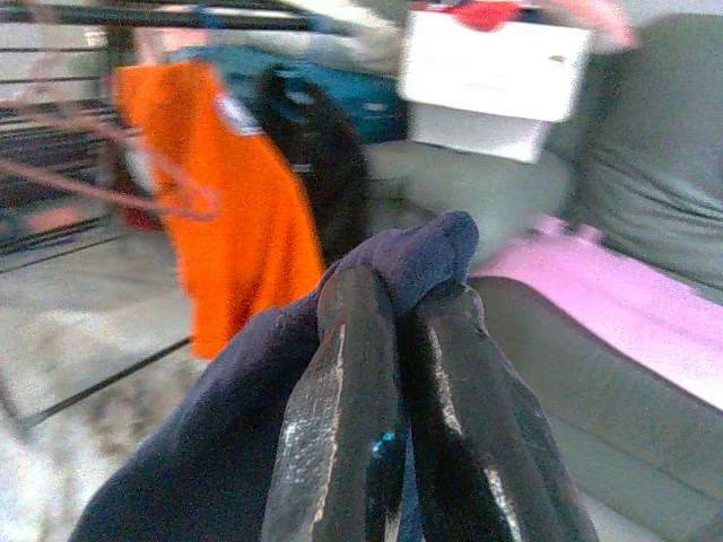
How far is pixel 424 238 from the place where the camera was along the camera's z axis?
3.25 inches

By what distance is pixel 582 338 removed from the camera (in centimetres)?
75.9

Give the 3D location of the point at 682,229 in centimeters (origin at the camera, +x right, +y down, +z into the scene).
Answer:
(73.7, -9.3, 105.5)

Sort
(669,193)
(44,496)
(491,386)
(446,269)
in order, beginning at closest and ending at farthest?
(491,386) < (446,269) < (44,496) < (669,193)

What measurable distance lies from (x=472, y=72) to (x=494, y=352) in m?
1.07

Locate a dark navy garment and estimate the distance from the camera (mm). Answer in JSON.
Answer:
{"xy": [226, 453], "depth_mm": 97}

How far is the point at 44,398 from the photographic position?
0.97 metres

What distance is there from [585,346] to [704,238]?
0.53 metres

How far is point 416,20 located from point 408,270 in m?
1.10

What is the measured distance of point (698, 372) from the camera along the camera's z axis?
0.72m

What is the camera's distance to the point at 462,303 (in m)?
0.08

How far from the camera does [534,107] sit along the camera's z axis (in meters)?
1.00

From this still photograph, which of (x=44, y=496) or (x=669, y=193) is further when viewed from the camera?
(x=669, y=193)

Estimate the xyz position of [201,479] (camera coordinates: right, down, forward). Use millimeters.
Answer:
(-34, 44, 97)

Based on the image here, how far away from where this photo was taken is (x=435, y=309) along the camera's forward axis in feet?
0.24

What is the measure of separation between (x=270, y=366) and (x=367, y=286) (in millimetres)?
33

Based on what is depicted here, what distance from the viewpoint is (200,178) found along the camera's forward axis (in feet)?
2.04

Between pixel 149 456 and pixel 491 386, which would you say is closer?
pixel 491 386
